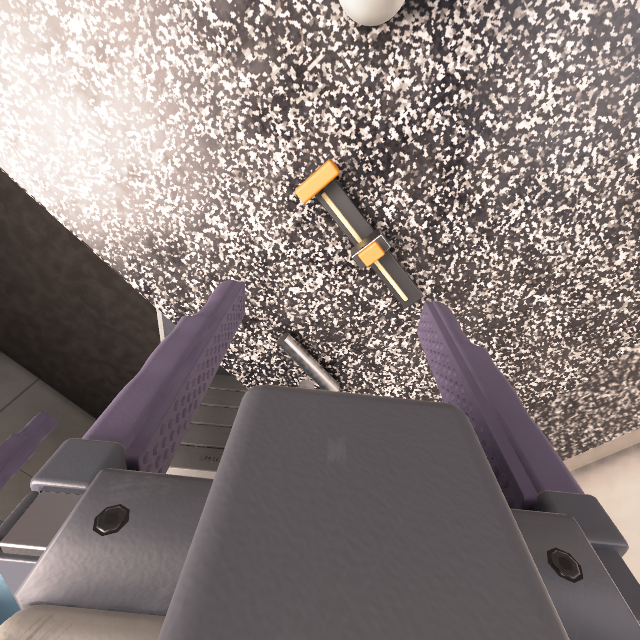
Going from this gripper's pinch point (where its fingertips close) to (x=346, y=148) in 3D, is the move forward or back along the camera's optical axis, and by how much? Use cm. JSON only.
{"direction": "forward", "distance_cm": 18.5}

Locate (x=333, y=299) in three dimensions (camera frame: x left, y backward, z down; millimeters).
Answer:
(-16, -429, -24)

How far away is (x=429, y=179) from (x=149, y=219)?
296 millimetres

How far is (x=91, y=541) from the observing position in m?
0.05

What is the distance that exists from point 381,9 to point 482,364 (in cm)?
27.9

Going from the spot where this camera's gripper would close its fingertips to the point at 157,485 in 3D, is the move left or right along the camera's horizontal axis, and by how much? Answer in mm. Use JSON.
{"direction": "left", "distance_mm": 32}

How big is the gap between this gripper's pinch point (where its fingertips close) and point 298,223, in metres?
0.24

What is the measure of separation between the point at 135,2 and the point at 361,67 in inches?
7.80

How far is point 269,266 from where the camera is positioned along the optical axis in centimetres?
41.3

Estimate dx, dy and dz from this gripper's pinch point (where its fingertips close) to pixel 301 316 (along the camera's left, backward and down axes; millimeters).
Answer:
(28, -272, 2)

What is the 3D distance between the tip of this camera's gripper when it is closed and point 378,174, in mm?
245

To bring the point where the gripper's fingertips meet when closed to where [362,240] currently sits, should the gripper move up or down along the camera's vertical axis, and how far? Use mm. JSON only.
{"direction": "up", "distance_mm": 77}

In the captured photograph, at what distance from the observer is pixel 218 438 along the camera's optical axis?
3.330ft

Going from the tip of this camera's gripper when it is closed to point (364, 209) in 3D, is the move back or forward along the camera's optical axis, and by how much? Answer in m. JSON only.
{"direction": "forward", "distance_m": 0.211}

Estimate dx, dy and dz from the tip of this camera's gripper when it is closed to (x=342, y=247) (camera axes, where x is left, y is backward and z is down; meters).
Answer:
(-0.019, -0.231, -0.074)

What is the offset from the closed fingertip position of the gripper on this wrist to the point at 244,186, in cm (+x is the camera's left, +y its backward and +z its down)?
(8.3, -20.5, -13.1)

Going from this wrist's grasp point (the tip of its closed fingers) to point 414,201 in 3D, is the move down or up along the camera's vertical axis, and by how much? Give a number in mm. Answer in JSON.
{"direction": "up", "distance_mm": 116}

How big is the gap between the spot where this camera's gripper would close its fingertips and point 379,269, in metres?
0.24

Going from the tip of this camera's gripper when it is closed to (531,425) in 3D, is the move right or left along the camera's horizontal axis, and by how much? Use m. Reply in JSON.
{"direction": "right", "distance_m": 0.050}

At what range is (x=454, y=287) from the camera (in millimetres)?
416
